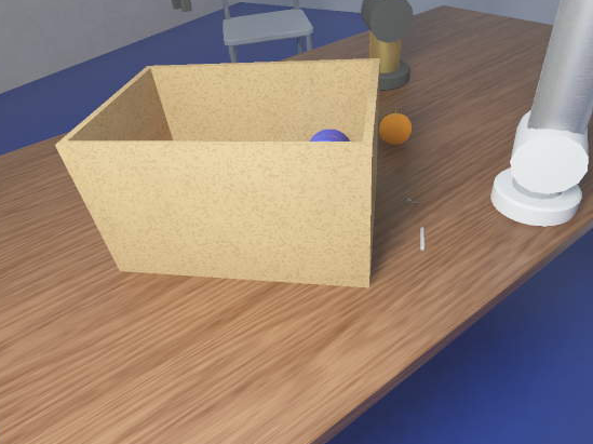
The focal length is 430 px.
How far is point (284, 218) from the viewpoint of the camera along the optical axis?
538 mm

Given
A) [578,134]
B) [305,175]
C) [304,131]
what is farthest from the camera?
[304,131]

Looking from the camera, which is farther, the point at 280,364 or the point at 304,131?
the point at 304,131

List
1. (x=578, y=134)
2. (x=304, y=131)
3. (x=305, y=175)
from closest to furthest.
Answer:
(x=305, y=175), (x=578, y=134), (x=304, y=131)

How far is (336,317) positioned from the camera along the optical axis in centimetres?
55.9

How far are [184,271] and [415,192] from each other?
0.407m

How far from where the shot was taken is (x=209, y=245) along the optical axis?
0.594m

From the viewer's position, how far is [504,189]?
673 mm

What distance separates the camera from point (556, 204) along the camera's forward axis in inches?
24.95

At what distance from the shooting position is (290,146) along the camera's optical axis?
46.9 centimetres

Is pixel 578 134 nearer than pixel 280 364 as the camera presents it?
No

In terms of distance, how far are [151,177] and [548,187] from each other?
0.544 meters

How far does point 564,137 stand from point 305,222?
359 mm

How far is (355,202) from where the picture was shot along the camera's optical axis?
502mm

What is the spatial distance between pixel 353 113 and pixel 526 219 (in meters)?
0.311

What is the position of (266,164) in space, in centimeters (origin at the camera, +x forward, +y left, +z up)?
(49.0, 3.4, 6.5)

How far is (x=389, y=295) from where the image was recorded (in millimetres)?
578

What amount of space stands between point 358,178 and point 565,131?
0.313 metres

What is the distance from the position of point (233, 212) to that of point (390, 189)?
0.329 meters

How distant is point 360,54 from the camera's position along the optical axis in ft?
4.256

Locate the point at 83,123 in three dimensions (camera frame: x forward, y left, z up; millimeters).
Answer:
(567, 278, 128)

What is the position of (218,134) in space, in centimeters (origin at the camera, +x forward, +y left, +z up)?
(77.1, 13.8, 15.6)
